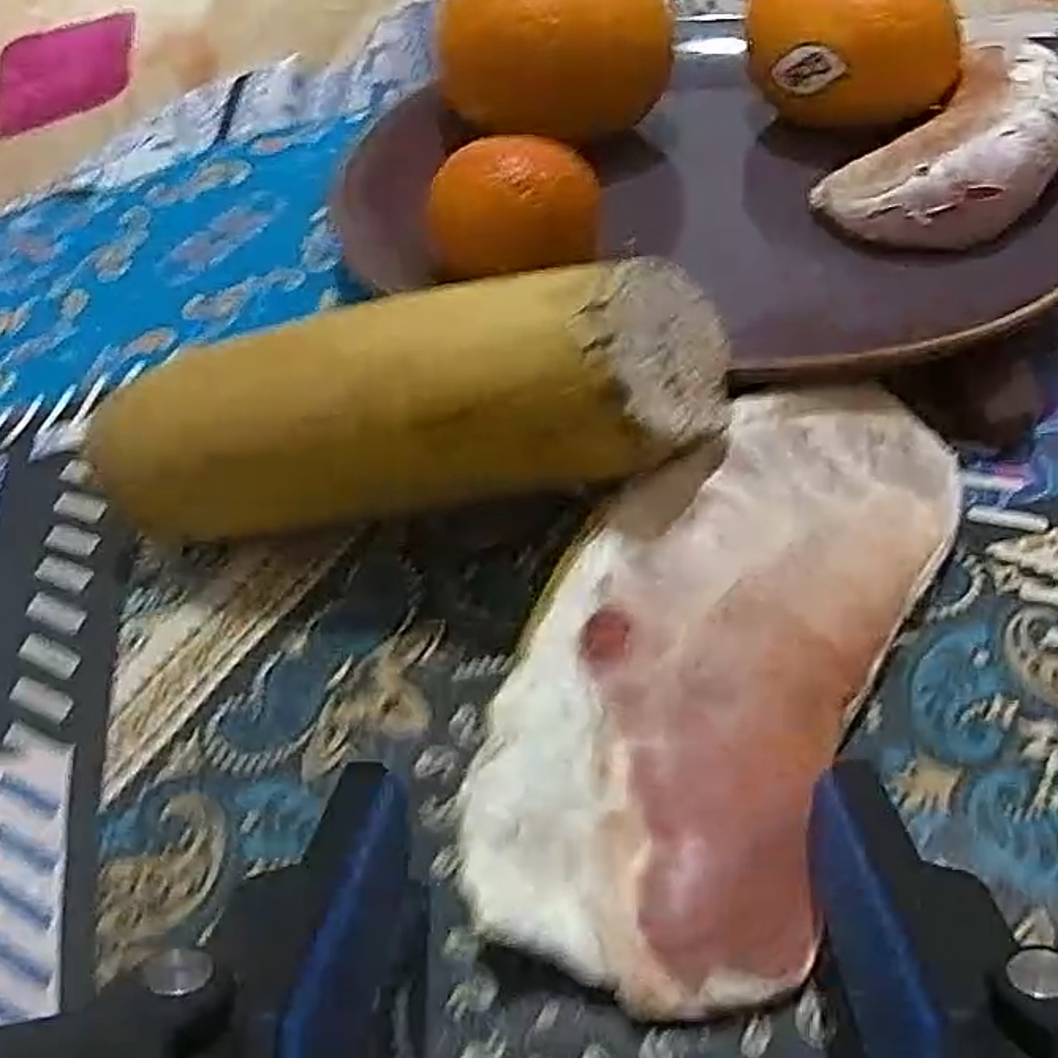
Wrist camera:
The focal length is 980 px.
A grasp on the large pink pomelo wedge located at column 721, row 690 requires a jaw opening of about 4.7 centimetres.
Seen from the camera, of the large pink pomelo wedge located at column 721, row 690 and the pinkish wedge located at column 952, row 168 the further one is the pinkish wedge.
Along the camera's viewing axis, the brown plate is 20.2 centimetres out.
